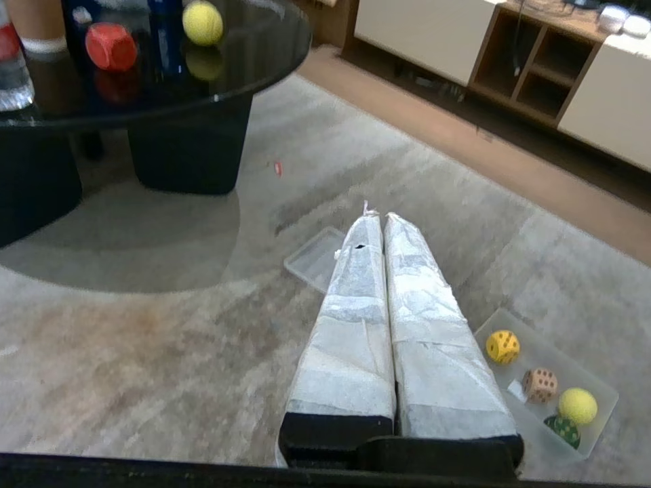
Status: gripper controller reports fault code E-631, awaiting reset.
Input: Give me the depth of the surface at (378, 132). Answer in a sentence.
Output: It's about 1.573 metres away.
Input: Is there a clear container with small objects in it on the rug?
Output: Yes, there is.
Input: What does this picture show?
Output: A gripper with two pale, tape-wrapped fingers points over a mottled grey rug, with a clear container of small balls and dice to the right, a dark glossy round table at the upper left and a low cabinet behind.
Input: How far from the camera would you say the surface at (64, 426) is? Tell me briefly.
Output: Roughly 0.705 metres.
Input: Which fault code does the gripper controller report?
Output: E-631
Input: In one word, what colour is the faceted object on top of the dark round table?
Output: Red
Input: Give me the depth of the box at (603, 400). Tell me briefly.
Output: Roughly 0.807 metres from the viewpoint.
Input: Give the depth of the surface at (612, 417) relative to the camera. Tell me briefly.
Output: Approximately 0.851 metres.
